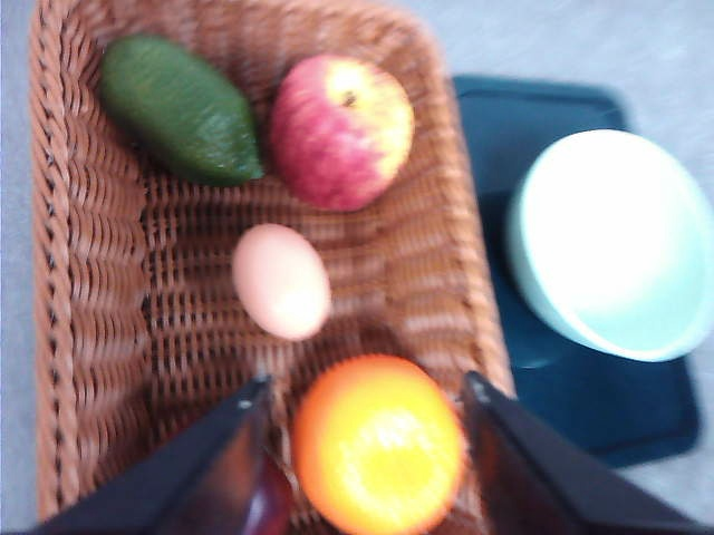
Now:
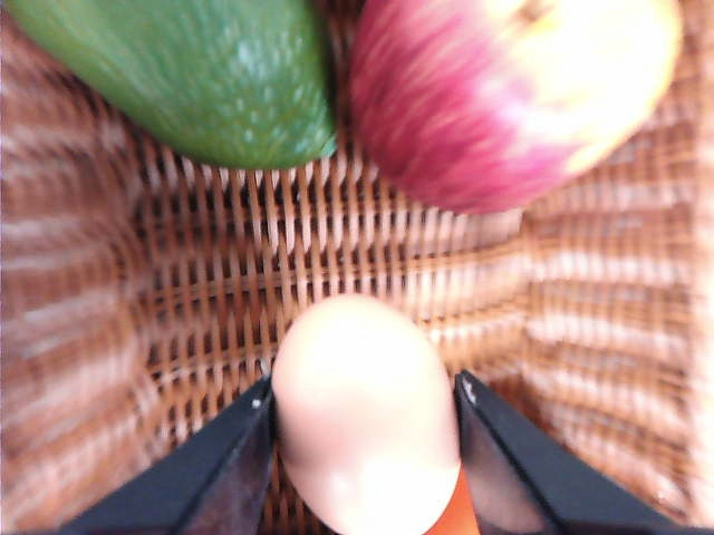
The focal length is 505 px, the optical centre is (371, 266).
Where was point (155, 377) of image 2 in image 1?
[145, 318]
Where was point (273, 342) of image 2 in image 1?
[223, 301]
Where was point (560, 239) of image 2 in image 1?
[396, 236]
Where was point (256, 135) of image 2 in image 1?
[220, 155]
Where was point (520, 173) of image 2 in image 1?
[351, 167]
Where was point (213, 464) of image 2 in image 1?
on the gripper
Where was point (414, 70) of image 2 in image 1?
[296, 119]
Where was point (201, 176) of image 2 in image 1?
[182, 197]
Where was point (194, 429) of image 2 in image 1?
[168, 356]
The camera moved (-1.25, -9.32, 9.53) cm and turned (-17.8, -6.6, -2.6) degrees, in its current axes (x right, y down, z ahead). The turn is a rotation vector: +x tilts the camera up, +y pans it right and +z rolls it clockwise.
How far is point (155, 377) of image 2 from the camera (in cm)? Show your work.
In image 1: (145, 318)
Lens distortion: small
With the camera's turn undone = (145, 318) rotated by (17.8, 6.6, 2.6) degrees = (210, 152)
Shift in y = 152 − 377 = -225 px
Pixels from centre = 152 − 266 = -114 px
Depth = (focal length × move down − pixels from centre × move ahead) / shift = (505 × (-9.32) − (-114) × 9.53) / (-225) = (-4706.6 − (-1086.42)) / (-225) = -3620.18 / (-225) = 16.1 cm
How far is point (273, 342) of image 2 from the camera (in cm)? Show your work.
In image 1: (223, 301)
Lens distortion: small
With the camera's turn undone = (223, 301) rotated by (17.8, 6.6, 2.6) degrees = (284, 137)
Shift in y = 137 − 342 = -205 px
Pixels from centre = 137 − 266 = -129 px
Depth = (focal length × move down − pixels from centre × move ahead) / shift = (505 × (-9.32) − (-129) × 9.53) / (-205) = (-4706.6 − (-1229.37)) / (-205) = -3477.23 / (-205) = 17.0 cm
